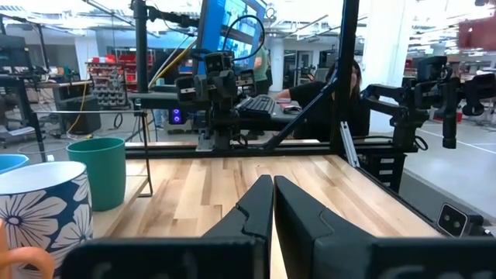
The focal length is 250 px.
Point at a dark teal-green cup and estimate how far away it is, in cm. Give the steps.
Position in the image: (101, 152)
Edge pixels: (94, 139), (106, 209)
Apparent size = √((106 − 94)² + (209 − 139)²) = 71 px
Actual size ≈ 11.4 cm
Distance from the camera = focal length × actual size / apparent size = 250 × 11.4 / 71 = 40.1 cm
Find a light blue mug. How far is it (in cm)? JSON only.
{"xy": [12, 161], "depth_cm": 33.5}
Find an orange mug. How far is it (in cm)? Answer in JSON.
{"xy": [33, 256], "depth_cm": 19.3}
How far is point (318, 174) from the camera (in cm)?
57.6
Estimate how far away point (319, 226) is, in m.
0.063
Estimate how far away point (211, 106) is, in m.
0.730
